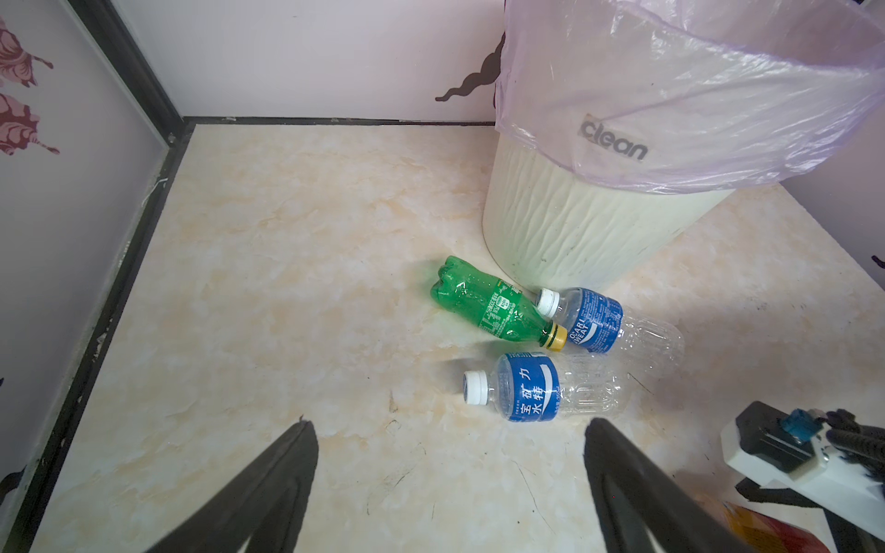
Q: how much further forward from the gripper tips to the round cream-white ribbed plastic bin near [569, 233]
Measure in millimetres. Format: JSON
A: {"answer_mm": 228}
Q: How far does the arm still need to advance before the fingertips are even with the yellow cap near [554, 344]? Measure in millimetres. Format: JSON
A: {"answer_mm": 208}
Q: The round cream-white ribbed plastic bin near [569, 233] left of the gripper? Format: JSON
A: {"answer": false}
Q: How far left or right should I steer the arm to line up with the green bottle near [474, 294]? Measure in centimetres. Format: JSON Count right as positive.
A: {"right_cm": 3.4}
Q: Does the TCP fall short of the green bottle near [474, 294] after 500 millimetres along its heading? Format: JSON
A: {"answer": false}
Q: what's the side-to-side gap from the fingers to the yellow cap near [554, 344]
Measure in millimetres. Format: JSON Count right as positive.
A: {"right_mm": 123}
